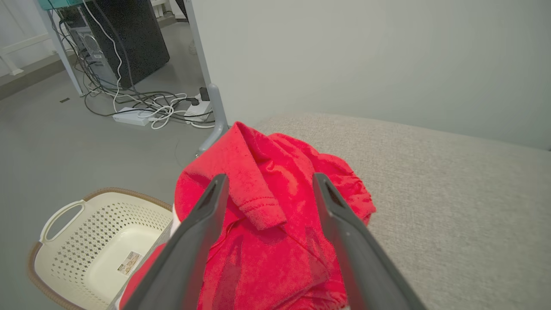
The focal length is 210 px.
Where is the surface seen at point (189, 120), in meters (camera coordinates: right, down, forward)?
(-0.416, -0.212, 1.022)

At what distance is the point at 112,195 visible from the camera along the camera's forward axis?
1.770ft

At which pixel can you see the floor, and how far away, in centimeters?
(64, 150), 95.0 centimeters

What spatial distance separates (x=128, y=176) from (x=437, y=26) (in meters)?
1.023

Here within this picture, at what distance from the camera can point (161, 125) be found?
1.026 metres

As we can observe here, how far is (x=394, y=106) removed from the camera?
54.7cm

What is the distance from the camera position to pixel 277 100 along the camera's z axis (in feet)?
2.211

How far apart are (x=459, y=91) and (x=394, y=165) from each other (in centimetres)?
41.2

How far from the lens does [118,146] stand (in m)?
0.940

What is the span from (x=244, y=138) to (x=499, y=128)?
0.655 meters

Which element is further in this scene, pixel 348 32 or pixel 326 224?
pixel 348 32

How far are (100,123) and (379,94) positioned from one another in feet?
4.295

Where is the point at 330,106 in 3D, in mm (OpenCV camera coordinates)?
(164, -169, 617)

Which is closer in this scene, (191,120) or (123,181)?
(123,181)

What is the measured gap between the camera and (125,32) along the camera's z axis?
124.4 centimetres

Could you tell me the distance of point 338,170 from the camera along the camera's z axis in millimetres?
197

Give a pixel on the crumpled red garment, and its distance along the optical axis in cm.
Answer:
(279,241), 13.2 cm

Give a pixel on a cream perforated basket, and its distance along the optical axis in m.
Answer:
(86,241), 0.513 m

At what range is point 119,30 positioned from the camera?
1.206 metres
